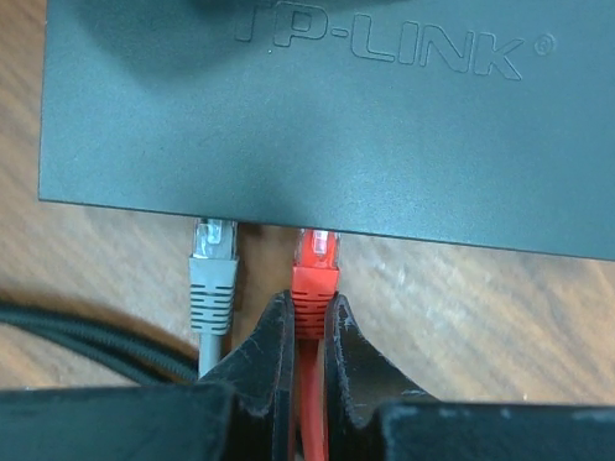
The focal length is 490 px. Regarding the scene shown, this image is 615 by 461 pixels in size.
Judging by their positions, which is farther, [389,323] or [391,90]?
[389,323]

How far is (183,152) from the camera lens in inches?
4.81

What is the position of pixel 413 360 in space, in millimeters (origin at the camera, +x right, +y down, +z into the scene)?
(35, 42, 157)

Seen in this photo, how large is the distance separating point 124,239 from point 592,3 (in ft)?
0.47

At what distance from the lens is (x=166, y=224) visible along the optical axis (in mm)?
147

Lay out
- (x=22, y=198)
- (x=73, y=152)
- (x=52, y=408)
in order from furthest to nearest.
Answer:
(x=22, y=198) > (x=73, y=152) > (x=52, y=408)

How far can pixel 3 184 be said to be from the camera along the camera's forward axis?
0.468 feet

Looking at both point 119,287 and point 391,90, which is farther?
point 119,287

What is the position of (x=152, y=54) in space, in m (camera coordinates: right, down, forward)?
(-0.038, -0.043, 0.119)

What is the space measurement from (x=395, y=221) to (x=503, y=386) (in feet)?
0.25

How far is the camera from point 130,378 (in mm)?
149

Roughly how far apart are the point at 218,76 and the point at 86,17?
0.03 meters

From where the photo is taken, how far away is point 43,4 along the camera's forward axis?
0.456ft

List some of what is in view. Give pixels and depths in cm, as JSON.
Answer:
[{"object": "switch port", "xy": [318, 224], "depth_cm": 12.6}, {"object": "seated grey plug", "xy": [213, 281], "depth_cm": 13.7}]

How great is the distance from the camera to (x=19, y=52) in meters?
0.14

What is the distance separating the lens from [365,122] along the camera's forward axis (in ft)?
0.41

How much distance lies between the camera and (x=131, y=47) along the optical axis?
119mm

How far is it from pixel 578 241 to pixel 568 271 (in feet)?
0.11
